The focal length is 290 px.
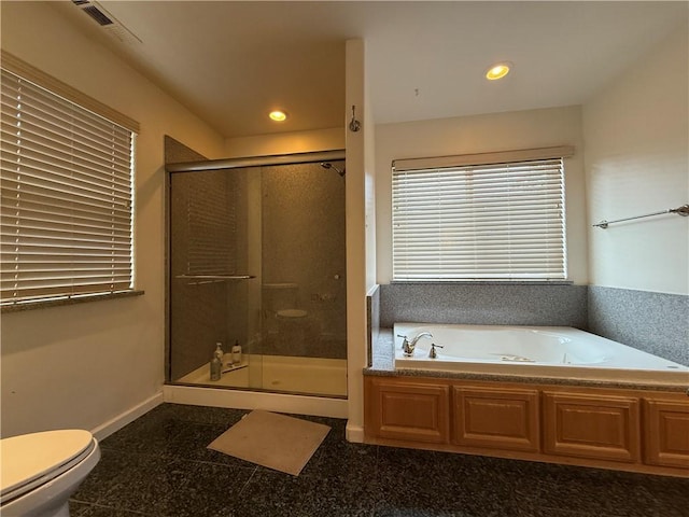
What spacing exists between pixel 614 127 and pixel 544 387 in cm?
198

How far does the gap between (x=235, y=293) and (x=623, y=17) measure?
3277 mm

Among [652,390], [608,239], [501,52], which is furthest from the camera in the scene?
[608,239]

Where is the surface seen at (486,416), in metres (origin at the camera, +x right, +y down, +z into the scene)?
(0.81, 0.90, 1.63)

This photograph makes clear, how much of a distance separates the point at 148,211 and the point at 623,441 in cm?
327

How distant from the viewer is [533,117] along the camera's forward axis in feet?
8.20

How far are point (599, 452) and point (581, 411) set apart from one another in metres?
0.22

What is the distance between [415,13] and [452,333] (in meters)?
2.18

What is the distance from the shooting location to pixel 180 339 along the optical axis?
95.3 inches

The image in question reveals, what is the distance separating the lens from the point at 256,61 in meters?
1.93

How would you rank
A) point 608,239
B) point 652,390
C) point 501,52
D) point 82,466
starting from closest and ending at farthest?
point 82,466, point 652,390, point 501,52, point 608,239

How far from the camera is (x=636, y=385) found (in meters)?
1.50

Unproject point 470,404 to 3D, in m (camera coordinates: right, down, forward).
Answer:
(0.73, 0.84, 1.65)

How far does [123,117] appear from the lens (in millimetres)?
1906

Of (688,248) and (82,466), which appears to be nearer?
(82,466)

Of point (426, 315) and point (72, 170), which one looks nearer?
point (72, 170)

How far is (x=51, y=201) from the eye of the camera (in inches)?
60.4

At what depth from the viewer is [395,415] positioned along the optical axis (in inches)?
67.9

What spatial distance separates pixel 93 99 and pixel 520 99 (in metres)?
3.05

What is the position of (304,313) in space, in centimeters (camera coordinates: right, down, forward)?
(-38, 52, 267)

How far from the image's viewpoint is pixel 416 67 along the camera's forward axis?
6.50 ft

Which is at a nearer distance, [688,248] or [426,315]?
[688,248]

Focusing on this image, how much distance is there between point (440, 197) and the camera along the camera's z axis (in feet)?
8.74
